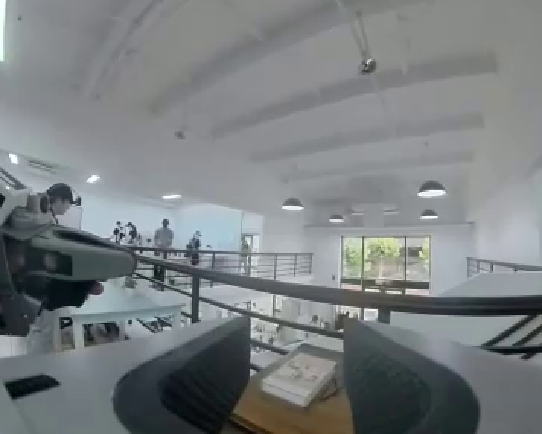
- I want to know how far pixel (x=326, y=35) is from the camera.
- 2.393 m
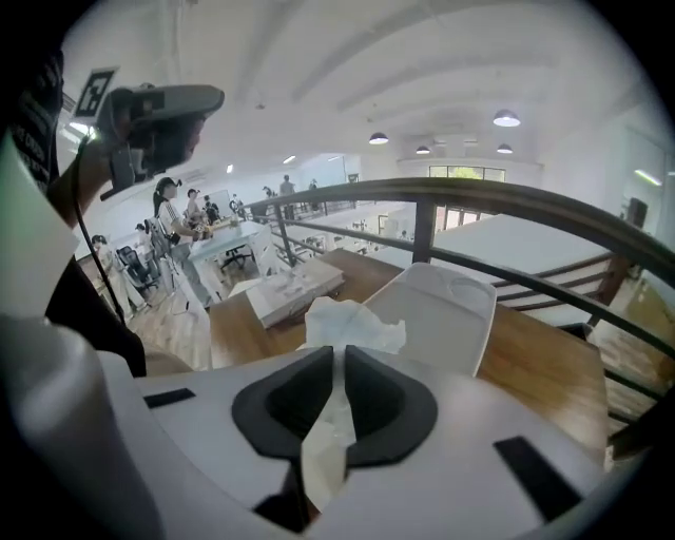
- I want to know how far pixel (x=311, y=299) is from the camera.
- 0.439 m
